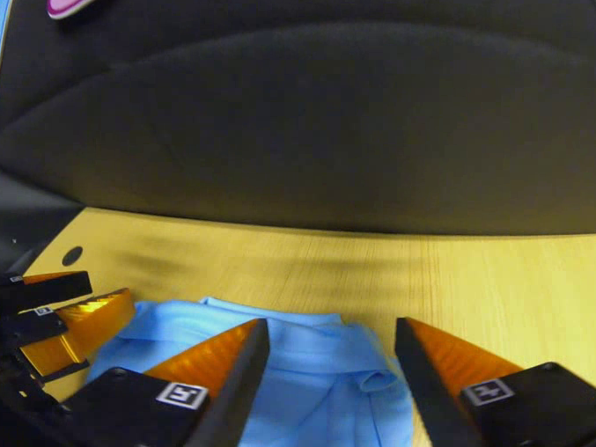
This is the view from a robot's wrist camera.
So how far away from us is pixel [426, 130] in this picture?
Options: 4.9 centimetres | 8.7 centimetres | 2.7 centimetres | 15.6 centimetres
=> 15.6 centimetres
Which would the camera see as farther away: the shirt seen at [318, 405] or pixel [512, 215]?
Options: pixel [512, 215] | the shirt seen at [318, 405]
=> pixel [512, 215]
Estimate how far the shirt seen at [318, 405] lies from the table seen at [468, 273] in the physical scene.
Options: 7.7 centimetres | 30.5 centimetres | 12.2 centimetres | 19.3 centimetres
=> 19.3 centimetres
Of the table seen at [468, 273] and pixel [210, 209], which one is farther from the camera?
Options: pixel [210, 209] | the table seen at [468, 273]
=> pixel [210, 209]
